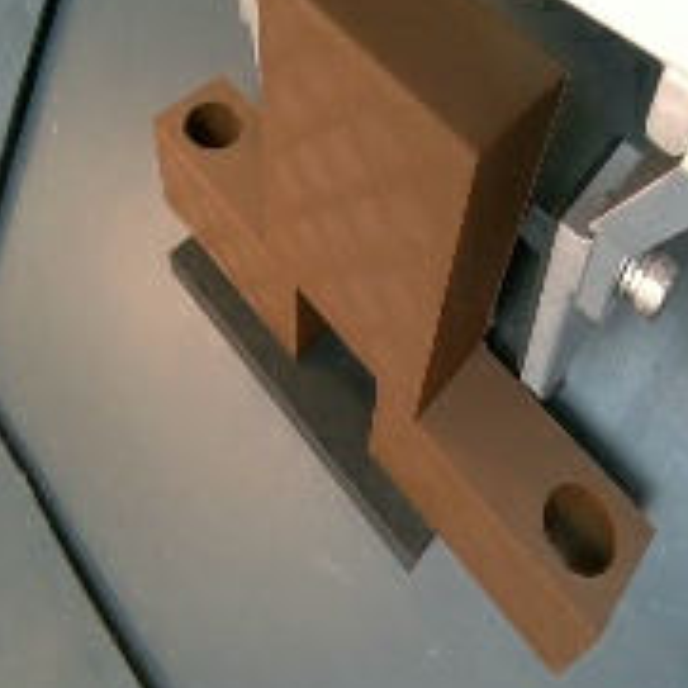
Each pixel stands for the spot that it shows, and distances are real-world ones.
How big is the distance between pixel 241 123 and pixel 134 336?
11.3 cm

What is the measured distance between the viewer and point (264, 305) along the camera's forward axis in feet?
0.66

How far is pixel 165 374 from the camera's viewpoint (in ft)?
0.90

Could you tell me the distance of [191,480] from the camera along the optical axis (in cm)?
26.8

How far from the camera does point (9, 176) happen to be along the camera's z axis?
0.33 m

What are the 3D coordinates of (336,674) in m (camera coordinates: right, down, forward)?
(-0.003, 0.098, 0.233)

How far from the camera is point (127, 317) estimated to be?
0.28 metres

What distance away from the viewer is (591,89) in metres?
0.18

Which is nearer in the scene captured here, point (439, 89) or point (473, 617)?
point (439, 89)

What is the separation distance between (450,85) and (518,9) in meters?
0.10

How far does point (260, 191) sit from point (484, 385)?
84mm

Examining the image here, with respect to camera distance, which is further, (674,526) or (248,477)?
(248,477)

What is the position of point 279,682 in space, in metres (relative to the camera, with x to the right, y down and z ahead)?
(-0.027, 0.106, 0.248)

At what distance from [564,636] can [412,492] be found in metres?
0.05

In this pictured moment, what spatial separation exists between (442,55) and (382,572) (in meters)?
0.15

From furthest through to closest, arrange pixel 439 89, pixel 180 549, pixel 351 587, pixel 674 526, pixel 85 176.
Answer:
1. pixel 85 176
2. pixel 180 549
3. pixel 351 587
4. pixel 674 526
5. pixel 439 89

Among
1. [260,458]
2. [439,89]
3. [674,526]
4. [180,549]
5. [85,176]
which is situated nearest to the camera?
[439,89]

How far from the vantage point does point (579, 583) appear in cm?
14.2

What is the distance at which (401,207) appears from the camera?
0.403ft

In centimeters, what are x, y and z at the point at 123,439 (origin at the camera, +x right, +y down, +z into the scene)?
(-10.5, 3.4, 29.0)

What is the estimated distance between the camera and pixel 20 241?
1.064 feet

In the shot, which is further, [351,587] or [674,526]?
[351,587]

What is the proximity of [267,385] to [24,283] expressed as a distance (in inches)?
7.64
